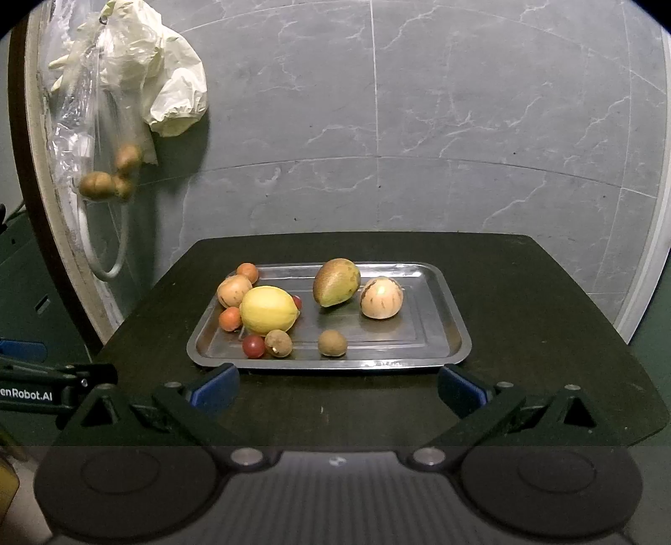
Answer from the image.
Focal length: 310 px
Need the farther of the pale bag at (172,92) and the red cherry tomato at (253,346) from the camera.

The pale bag sits farther back.

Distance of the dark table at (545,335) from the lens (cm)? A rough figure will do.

I'd say 30cm.

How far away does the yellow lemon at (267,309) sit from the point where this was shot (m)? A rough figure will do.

0.31m or so.

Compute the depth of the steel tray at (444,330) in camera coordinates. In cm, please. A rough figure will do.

33cm or so.

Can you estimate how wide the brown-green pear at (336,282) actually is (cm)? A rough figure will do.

I'd put it at 6cm.

